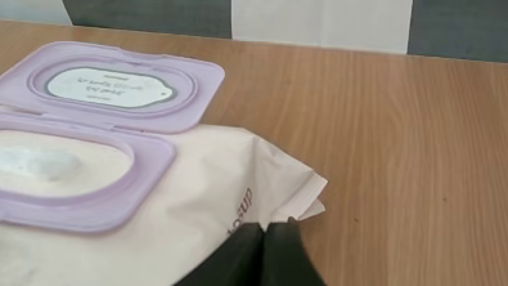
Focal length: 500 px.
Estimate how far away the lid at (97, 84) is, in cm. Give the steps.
True size ≈ 10.9 cm
Endpoints: (7, 71), (209, 102)
Size in the image = sqrt((209 - 7)^2 + (102 - 71)^2) = 204 px
Depth = focal length * true size / size in the image = 500 * 10.9 / 204 = 26.7 cm
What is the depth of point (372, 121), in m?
0.35
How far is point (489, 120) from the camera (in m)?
0.36
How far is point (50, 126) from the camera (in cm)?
22.4
